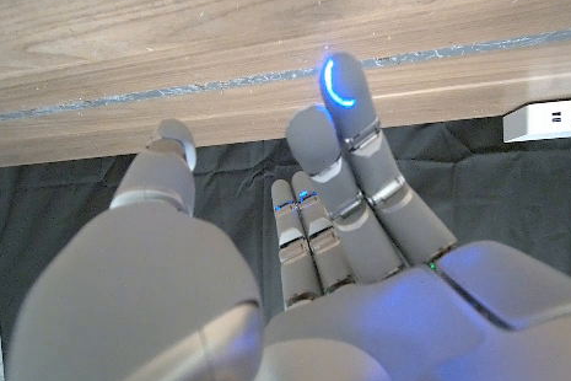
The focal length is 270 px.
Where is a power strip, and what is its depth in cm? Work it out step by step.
Location: (565, 114)
Endpoints: (564, 101), (568, 136)
Size in the image = √((568 - 564)² + (136 - 101)²) = 35 px
Real size ≈ 5.1 cm
Depth = focal length · real size / size in the image = 270 · 5.1 / 35 = 39.3 cm
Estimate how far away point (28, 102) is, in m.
0.307
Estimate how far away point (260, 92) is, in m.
0.327
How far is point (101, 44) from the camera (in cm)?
21.2
